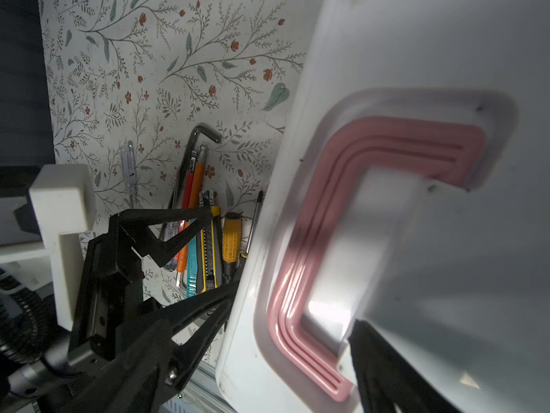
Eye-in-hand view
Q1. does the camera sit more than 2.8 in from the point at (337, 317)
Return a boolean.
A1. true

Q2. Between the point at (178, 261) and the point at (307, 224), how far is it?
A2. 11.1 in

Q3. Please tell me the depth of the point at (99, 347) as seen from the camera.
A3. 5.2 in

